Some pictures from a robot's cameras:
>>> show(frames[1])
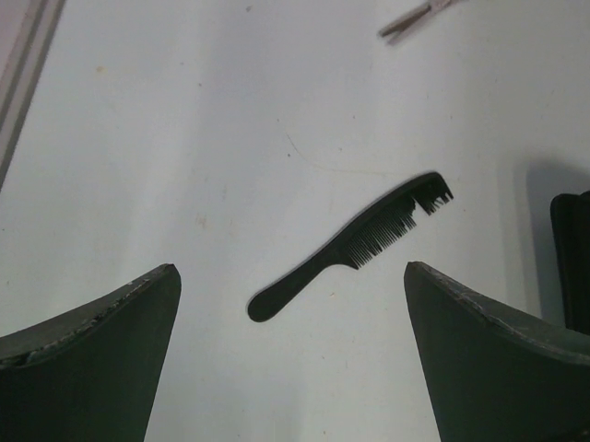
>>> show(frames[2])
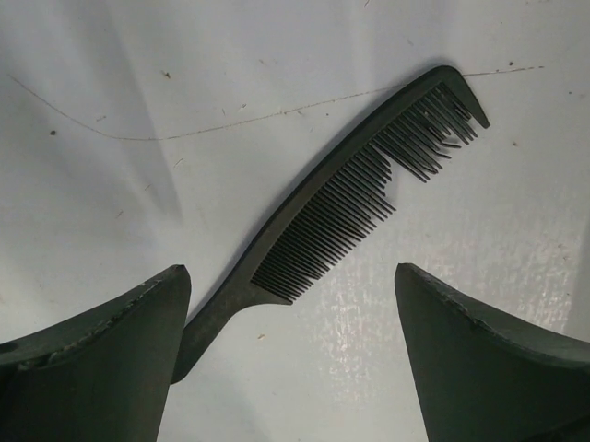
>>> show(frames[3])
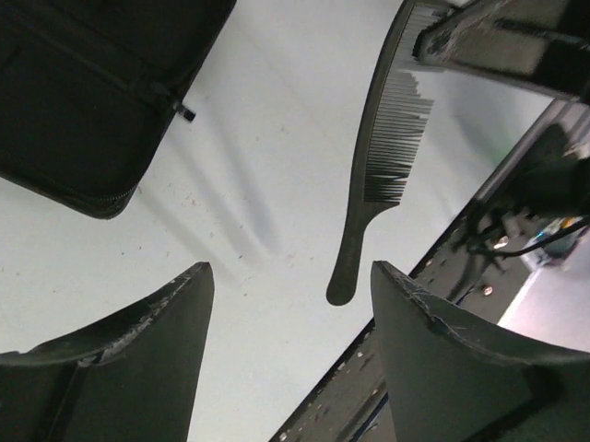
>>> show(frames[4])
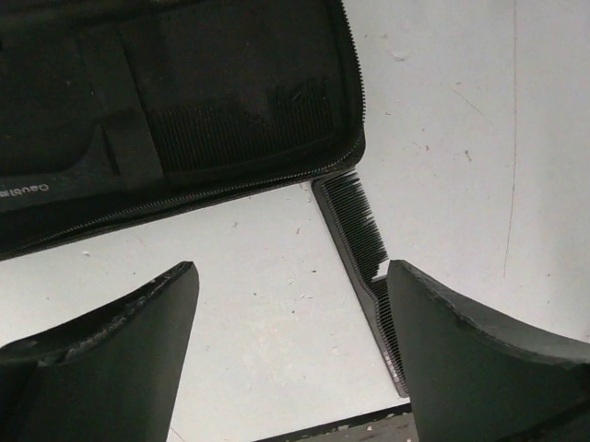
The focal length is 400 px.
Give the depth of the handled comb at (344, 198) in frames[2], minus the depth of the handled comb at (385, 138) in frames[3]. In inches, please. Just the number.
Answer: -2.5
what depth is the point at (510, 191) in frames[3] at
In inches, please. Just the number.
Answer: 17.4
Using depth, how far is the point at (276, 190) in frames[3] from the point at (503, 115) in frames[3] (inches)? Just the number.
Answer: 11.9
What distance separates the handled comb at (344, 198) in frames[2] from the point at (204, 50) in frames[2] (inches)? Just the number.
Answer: 2.8
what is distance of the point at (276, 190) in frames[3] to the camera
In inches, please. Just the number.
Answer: 13.1
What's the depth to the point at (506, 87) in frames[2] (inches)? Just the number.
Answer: 5.1
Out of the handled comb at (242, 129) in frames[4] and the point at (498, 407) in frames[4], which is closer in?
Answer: point at (498, 407) in frames[4]
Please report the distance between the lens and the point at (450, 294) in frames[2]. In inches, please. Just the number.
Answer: 4.1
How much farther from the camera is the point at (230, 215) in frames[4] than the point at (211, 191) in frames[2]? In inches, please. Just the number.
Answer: 2.8
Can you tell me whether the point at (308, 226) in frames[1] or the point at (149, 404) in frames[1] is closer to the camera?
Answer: point at (149, 404) in frames[1]
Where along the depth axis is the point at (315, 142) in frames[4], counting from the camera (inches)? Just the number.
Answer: 7.8
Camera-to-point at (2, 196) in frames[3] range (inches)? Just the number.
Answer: 10.0
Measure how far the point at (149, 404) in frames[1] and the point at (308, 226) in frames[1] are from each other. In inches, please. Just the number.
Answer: 9.0
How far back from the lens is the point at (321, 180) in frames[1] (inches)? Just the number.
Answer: 13.6
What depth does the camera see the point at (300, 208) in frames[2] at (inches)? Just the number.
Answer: 6.0
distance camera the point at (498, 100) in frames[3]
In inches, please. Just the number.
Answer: 17.9
